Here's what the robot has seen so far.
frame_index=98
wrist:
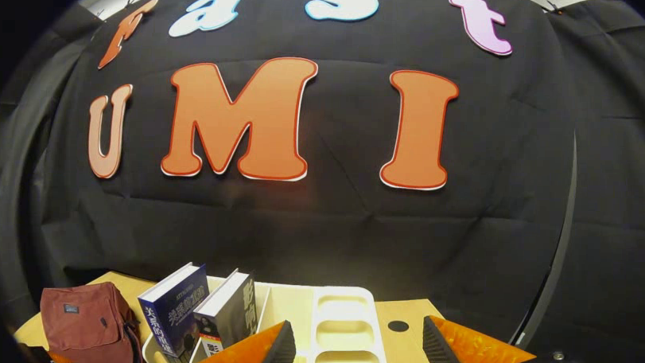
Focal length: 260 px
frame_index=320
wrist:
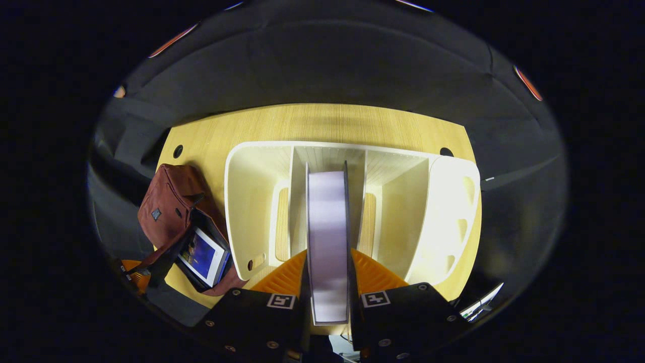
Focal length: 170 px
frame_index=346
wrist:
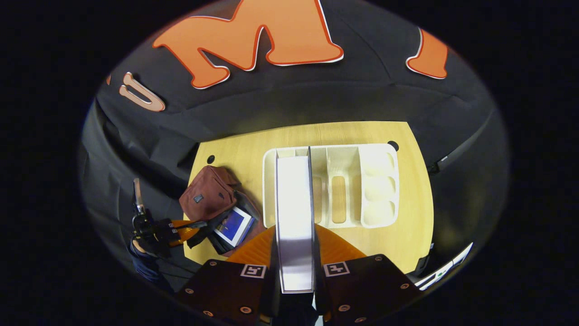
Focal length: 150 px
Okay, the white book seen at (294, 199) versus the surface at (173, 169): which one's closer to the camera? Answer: the white book seen at (294, 199)
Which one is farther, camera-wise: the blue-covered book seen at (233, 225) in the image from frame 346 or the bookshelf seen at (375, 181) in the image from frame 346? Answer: The blue-covered book is more distant.
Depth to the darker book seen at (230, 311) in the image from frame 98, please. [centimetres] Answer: 26.9 cm or so.
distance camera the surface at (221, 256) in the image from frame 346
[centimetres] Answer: Depth: 46.7 cm.
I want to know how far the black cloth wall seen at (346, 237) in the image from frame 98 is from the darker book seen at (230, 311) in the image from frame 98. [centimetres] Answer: About 36.6 cm apart.
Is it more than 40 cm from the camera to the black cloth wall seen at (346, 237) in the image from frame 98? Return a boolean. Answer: true
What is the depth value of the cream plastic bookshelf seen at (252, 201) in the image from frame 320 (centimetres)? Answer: That's 25.0 cm.
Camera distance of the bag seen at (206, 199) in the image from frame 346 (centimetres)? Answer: Roughly 48.1 cm from the viewpoint.
